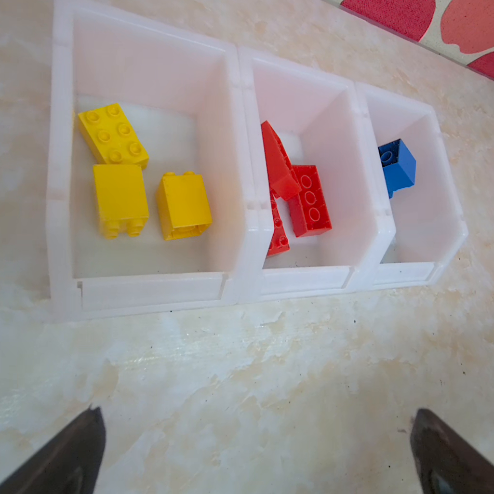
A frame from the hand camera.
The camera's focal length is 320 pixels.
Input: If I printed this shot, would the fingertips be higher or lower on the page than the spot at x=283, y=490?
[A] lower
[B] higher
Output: B
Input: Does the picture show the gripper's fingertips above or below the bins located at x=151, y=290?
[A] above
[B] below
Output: B
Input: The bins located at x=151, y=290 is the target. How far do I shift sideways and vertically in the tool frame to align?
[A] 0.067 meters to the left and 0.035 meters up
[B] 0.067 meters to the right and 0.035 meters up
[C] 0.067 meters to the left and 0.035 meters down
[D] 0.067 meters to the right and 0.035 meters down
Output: C
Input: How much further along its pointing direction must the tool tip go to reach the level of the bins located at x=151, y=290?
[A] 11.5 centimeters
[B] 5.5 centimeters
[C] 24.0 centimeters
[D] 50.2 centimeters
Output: A
